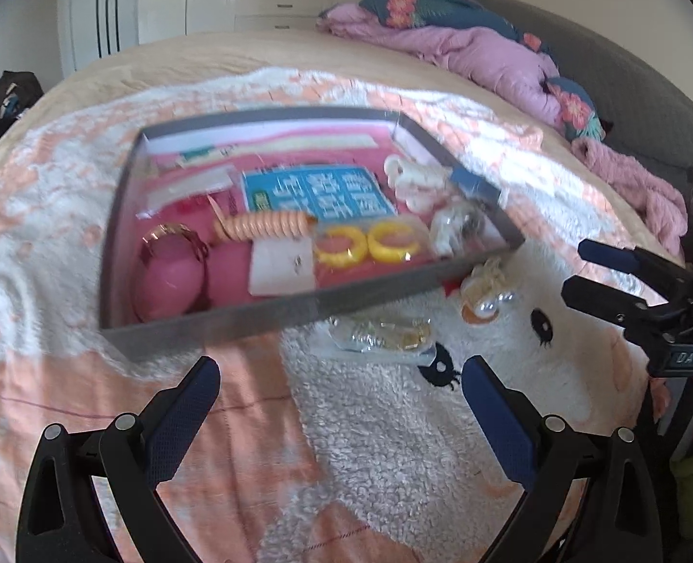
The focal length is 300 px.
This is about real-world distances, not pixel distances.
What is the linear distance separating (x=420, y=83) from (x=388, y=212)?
23.67 inches

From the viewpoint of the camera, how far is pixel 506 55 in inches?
28.78

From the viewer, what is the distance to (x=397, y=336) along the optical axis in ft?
0.507

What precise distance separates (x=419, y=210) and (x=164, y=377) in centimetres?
23.6

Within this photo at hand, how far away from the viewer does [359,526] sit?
107 millimetres

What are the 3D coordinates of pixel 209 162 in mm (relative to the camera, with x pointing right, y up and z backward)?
(-130, 114, -247)

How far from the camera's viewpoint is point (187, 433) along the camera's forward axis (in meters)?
0.074

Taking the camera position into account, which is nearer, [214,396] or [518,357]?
[214,396]

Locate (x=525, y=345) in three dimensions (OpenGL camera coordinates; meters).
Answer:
(0.135, -0.049, -0.192)

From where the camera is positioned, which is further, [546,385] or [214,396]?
[546,385]

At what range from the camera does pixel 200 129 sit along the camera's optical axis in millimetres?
249

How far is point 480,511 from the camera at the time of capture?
114 millimetres

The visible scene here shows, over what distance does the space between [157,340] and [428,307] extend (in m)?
0.170

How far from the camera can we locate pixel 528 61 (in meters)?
0.711

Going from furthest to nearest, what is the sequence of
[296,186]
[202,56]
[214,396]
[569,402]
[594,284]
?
1. [202,56]
2. [296,186]
3. [569,402]
4. [594,284]
5. [214,396]

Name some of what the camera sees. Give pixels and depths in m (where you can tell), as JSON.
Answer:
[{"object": "pearl hair clip", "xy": [487, 295], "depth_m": 0.196}, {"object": "coiled orange hair tie", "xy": [262, 225]}, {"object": "bangle", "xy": [173, 239]}, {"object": "blue booklet", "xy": [315, 193], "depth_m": 0.241}, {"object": "grey shallow box", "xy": [223, 326], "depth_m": 0.140}]

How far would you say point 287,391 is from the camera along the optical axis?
144 millimetres

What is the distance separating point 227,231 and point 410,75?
780 mm
